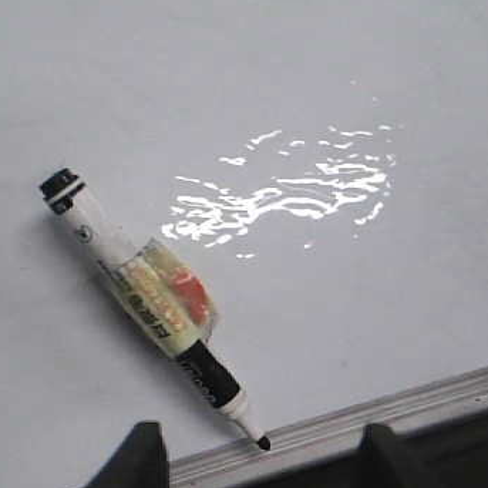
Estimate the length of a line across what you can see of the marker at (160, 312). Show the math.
Physical span ≈ 1.7 cm
Edge pixels: (141, 327), (177, 300)
Span in the image = √((177 - 141)² + (327 - 300)²) = 45 px
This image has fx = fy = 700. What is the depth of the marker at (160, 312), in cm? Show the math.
Distance from the camera = focal length · physical span / span in the image = 700 · 1.7 / 45 = 26.4 cm
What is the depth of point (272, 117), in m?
0.284
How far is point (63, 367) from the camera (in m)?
0.279
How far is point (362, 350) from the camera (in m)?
0.304
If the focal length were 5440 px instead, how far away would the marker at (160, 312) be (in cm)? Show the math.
Distance from the camera = focal length · physical span / span in the image = 5440 · 1.7 / 45 = 205.5 cm
